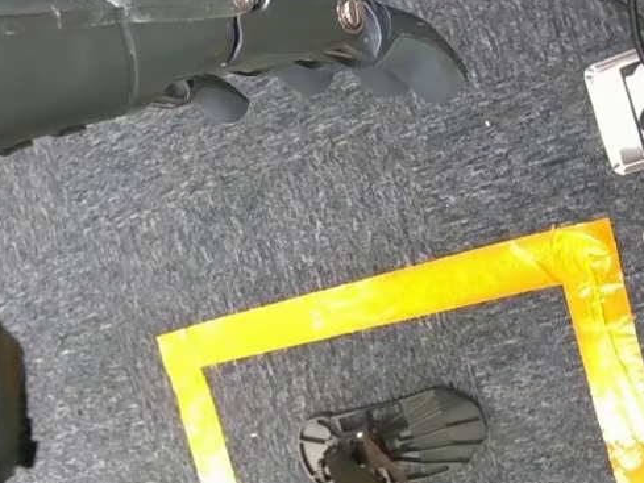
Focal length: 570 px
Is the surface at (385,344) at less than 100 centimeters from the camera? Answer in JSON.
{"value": true}
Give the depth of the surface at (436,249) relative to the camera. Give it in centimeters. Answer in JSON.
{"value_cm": 58.0}
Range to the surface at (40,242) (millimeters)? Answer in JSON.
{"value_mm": 742}
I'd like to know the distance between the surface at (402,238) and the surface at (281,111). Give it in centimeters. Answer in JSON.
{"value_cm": 19.1}
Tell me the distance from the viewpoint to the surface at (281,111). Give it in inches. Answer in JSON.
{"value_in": 24.5}
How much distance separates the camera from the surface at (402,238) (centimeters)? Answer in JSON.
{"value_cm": 59.0}
